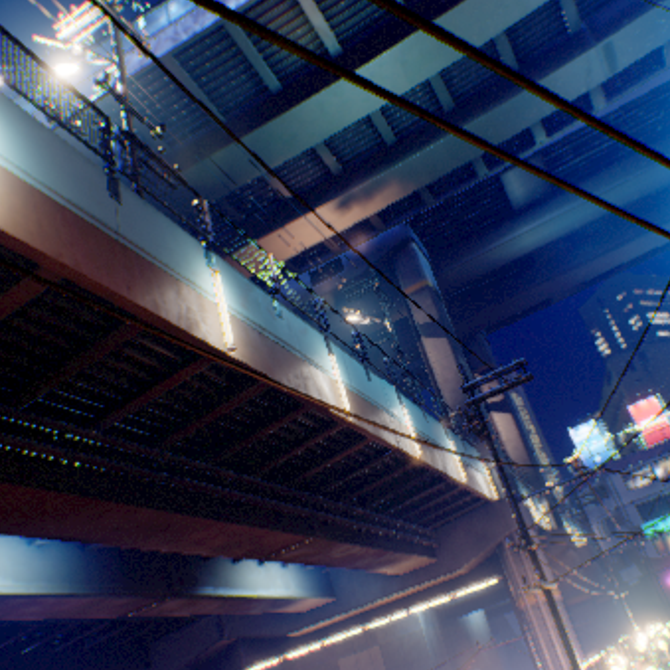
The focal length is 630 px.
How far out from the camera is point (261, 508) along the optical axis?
1728 centimetres

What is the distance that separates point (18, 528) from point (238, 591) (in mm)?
12707

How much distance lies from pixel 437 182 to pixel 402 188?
11.8 feet

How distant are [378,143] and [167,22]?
989cm

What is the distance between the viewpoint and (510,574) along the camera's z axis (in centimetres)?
2695

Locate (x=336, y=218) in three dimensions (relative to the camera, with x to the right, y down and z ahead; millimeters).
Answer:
(243, -5473, 30494)

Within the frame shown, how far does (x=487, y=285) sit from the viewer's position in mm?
44286

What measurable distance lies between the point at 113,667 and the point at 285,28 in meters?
29.8

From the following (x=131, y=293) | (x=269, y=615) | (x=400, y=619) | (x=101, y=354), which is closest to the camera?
(x=131, y=293)

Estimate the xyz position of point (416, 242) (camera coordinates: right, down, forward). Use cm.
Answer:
(483, -528, 3649)

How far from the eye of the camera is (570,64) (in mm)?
25801

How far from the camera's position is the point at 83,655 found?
30242 millimetres

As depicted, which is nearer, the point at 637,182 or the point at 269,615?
the point at 269,615

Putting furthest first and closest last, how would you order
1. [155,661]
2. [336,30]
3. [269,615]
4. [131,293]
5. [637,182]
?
[637,182] → [155,661] → [269,615] → [336,30] → [131,293]

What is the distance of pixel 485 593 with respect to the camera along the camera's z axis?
4028 centimetres

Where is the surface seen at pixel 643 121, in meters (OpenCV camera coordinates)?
(17.09, -11.71, 33.99)

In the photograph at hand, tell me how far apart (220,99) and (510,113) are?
1219 centimetres

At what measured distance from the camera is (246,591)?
24.1 meters

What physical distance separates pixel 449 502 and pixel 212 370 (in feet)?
54.5

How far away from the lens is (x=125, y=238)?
35.3 ft

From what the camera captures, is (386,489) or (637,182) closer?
(386,489)

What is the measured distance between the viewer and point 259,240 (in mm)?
30571

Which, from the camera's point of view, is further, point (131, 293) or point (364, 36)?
point (364, 36)
